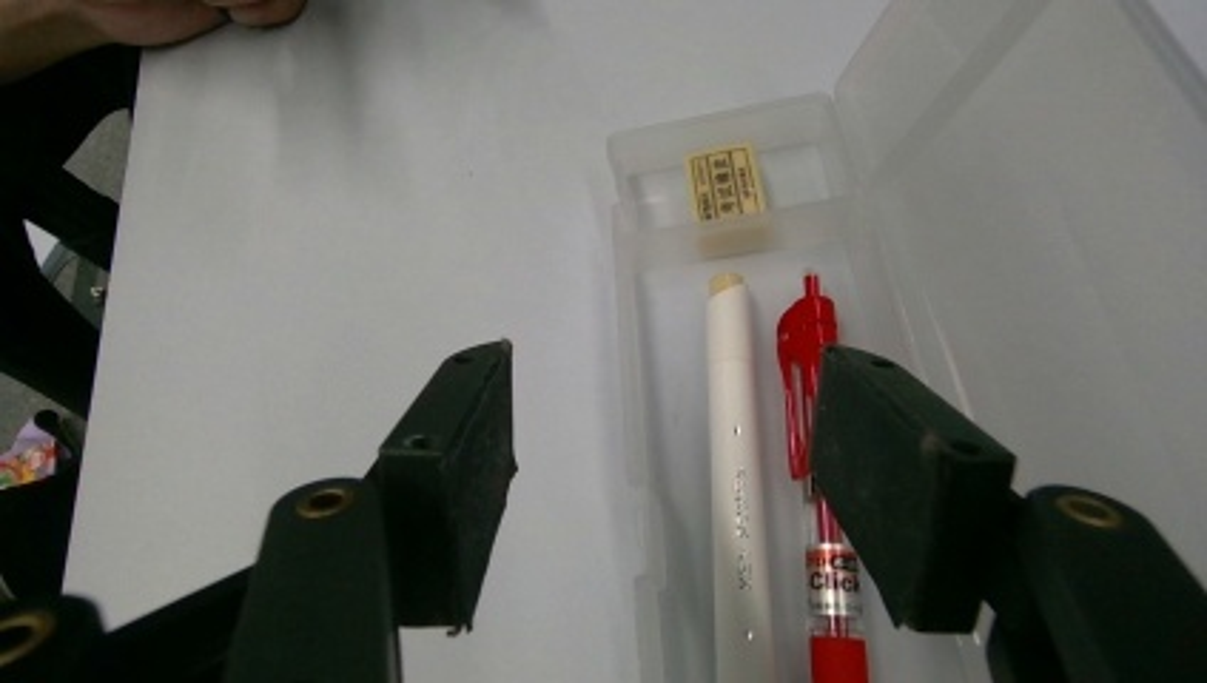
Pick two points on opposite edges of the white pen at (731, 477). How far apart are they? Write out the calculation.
Physical size ≈ 1.2 cm
Opposite edges: (713, 478), (761, 477)
Size in pixels = sqrt((761 - 713)^2 + (478 - 477)^2) = 48 px
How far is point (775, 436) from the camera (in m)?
0.167
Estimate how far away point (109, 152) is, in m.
1.599
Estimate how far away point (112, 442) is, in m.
0.219
